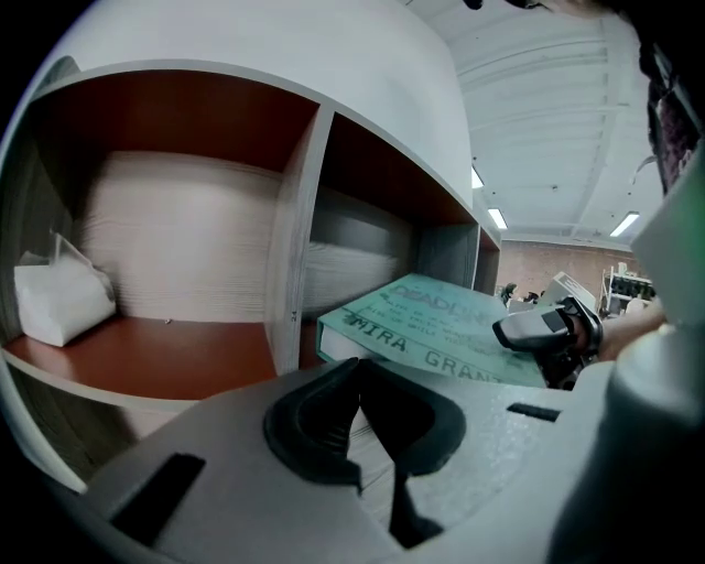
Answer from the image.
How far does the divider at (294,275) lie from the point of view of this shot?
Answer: Approximately 9.6 cm.
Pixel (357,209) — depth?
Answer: Approximately 25.9 cm.
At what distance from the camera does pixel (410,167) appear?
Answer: Approximately 15.0 cm.
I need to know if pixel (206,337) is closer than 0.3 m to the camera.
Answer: Yes.
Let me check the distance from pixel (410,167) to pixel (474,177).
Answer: Approximately 236.2 cm.
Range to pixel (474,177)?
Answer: Approximately 162.3 cm.
